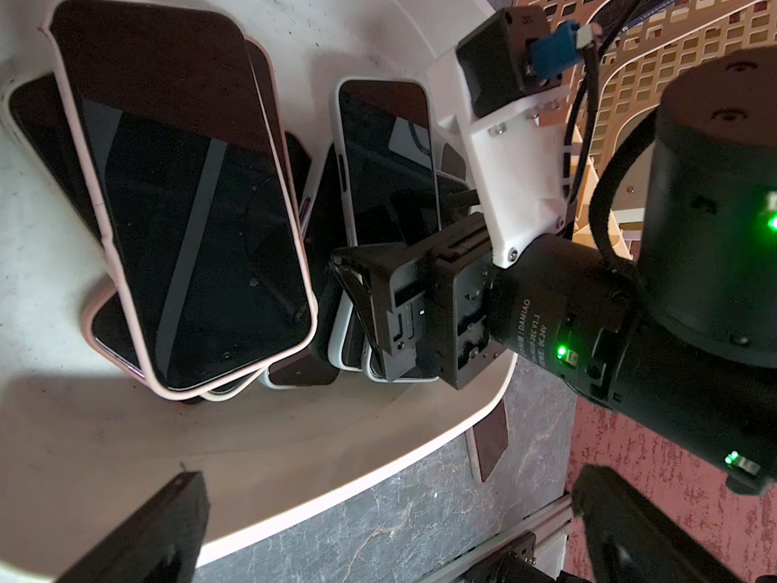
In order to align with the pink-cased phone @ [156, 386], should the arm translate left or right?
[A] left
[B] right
[A] left
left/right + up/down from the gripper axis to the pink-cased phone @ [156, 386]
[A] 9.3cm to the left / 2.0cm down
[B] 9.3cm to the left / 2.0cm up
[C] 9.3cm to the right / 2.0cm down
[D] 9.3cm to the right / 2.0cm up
[A] 9.3cm to the left / 2.0cm down
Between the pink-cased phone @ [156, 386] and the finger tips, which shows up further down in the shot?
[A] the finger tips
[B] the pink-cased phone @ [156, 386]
[A] the finger tips
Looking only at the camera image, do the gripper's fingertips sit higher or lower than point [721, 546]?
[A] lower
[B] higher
[B] higher
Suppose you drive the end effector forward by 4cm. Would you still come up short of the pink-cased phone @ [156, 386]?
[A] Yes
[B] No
[A] Yes
